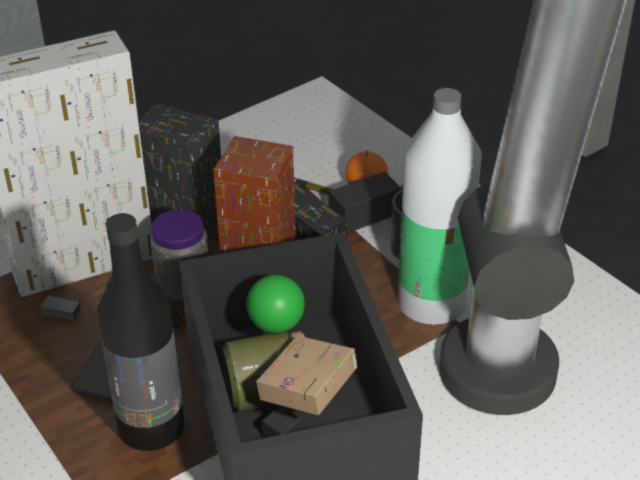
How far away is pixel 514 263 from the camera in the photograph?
1221 millimetres

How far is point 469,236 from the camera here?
4.181 feet

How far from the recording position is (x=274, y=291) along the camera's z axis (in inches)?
52.23

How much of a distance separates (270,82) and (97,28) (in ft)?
1.812

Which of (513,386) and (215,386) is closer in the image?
(215,386)

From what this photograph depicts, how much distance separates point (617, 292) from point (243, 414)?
1.688ft

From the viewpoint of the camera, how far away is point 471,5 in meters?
3.300

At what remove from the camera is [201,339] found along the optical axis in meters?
1.288

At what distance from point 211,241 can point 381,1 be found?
6.155ft

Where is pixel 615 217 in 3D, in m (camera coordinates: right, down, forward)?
(0.648, -0.049, 2.587)

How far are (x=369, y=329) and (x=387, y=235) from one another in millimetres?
310

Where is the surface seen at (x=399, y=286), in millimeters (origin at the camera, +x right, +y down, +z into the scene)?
(100, 58, 1481)

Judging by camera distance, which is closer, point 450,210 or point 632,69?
point 450,210

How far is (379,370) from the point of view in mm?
1306

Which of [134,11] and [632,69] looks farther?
[134,11]

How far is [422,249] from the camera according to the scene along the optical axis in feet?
4.597

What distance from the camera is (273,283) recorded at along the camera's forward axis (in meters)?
1.334
